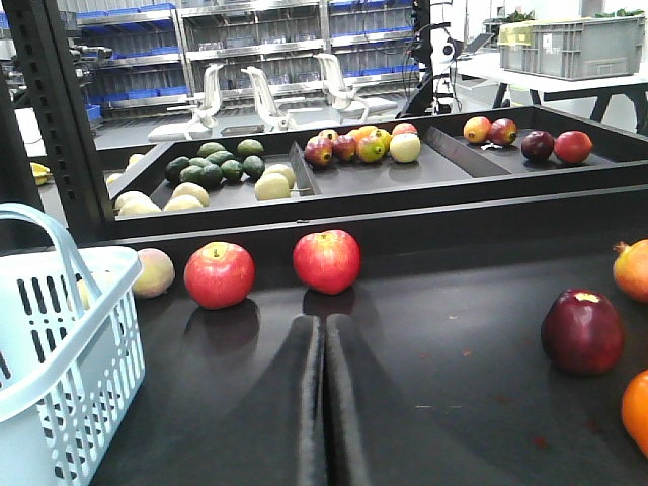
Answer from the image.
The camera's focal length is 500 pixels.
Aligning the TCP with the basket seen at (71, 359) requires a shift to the left.
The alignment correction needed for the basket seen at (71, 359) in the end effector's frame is 0.187 meters to the left and 0.161 meters down.
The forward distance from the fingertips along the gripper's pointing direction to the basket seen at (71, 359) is 0.223 meters.
